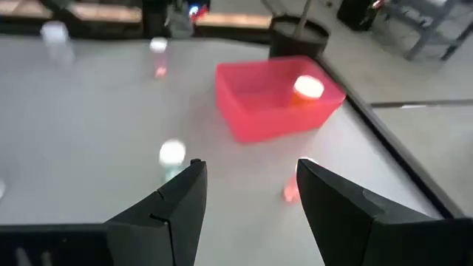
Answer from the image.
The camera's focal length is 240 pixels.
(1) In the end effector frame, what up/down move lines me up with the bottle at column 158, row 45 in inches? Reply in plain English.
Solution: Estimate: 1.9 in up.
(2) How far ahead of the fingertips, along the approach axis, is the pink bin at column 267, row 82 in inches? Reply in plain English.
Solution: Approximately 13.5 in.
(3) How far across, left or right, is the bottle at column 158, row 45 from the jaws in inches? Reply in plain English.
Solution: About 5.7 in left, I think.
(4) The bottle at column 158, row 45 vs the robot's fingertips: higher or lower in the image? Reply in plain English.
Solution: In the image, the bottle at column 158, row 45 appears higher than the robot's fingertips.
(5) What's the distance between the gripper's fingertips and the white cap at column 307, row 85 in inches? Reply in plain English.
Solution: It measures 11.7 in.
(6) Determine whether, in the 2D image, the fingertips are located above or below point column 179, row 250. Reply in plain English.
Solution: In the 2D image, the fingertips are above point column 179, row 250.
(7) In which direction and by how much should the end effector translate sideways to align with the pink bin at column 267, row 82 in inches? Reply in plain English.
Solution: I'd say 1.8 in right.
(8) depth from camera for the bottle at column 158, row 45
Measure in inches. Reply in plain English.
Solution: Around 16.2 in.
